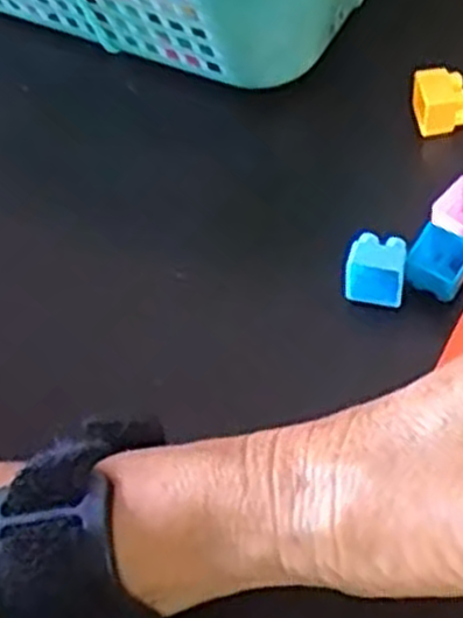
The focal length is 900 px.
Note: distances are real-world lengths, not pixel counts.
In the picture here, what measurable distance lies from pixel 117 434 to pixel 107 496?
0.02m

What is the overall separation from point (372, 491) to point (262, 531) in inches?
1.19

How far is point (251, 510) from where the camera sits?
0.22 meters

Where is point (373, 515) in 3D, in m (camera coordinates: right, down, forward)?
(0.032, 0.046, 0.203)

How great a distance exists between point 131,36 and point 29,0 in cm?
5.4

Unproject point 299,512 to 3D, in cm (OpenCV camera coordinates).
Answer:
(1.6, 4.7, 21.3)

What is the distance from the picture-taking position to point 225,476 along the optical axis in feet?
0.74

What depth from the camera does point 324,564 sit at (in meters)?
0.21

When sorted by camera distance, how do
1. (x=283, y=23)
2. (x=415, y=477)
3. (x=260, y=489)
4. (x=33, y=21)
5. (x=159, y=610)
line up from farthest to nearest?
1. (x=33, y=21)
2. (x=283, y=23)
3. (x=159, y=610)
4. (x=260, y=489)
5. (x=415, y=477)

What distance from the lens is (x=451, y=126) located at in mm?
367

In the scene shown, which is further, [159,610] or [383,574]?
[159,610]

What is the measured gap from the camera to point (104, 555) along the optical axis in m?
0.24

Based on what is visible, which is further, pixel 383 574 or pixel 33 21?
pixel 33 21

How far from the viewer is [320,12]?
1.166 ft

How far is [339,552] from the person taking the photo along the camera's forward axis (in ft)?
0.69

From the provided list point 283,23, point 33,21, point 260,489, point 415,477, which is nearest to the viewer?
point 415,477

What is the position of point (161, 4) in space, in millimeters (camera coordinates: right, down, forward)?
(-28, -122, 353)

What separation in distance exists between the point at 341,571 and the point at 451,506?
0.110 ft

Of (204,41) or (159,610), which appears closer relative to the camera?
(159,610)

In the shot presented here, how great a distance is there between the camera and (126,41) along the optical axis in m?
0.40

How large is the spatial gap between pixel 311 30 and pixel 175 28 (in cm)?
5.6

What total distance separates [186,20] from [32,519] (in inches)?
8.16

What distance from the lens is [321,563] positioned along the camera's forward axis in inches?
8.38
